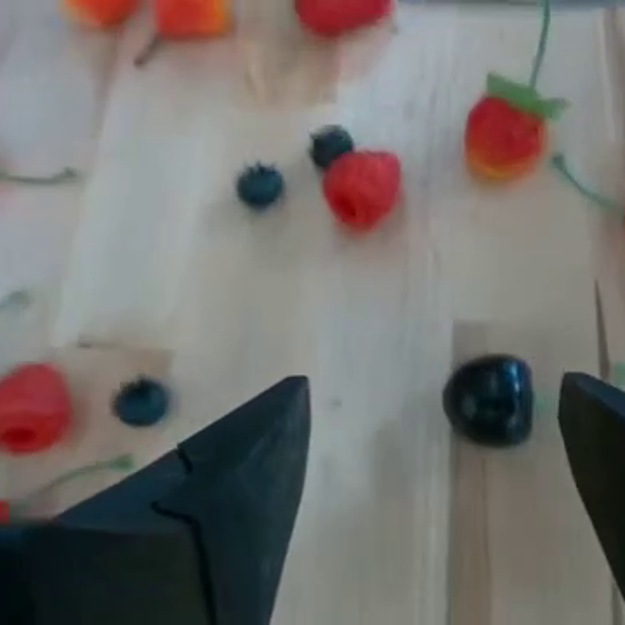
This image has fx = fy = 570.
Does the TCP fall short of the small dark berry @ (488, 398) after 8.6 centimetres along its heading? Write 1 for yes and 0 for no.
0
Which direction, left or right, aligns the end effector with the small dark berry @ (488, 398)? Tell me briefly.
Right, no doubt.
